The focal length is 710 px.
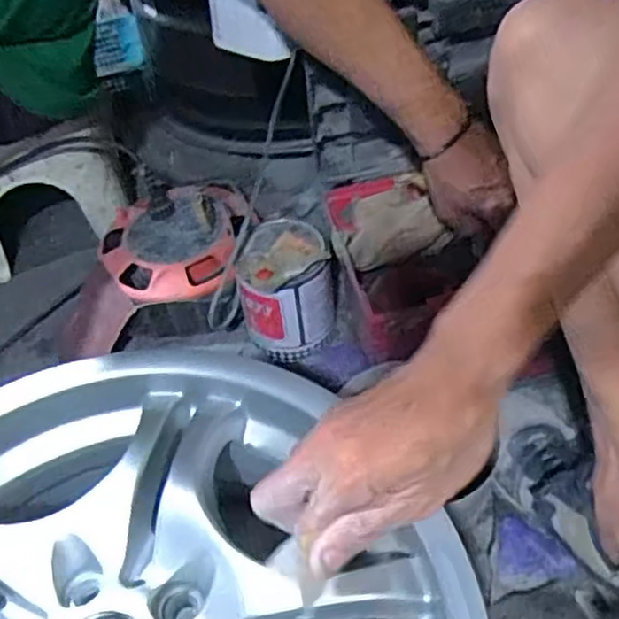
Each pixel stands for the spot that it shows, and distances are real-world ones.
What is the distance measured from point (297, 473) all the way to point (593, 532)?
31.6 cm

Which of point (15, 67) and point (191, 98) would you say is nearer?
point (15, 67)

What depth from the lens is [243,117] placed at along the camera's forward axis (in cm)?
104.7

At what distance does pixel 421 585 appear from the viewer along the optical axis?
0.446m

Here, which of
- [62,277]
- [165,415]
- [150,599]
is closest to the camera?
[150,599]

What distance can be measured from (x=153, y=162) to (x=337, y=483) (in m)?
0.792

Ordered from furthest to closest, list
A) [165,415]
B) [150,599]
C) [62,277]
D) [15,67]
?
[62,277], [15,67], [165,415], [150,599]

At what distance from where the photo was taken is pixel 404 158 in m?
0.773

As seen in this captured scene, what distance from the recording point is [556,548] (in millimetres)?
646

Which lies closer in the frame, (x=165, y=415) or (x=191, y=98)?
(x=165, y=415)

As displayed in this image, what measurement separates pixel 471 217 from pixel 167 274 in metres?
0.338

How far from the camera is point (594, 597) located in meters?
0.628

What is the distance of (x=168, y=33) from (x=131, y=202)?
0.840 feet

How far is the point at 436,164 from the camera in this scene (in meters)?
0.640

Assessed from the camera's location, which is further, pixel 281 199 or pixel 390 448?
pixel 281 199

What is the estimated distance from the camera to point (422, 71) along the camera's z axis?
605 mm

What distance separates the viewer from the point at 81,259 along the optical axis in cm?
92.8

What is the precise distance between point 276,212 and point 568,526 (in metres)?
0.550

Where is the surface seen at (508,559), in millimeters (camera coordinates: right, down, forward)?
(173, 218, 626)

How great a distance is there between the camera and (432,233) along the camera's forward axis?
75.0cm

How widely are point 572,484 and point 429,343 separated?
10.89 inches

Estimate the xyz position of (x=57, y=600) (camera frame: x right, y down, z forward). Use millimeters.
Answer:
(-170, 197, 464)

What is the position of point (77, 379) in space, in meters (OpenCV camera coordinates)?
(-0.188, 0.057, 0.559)
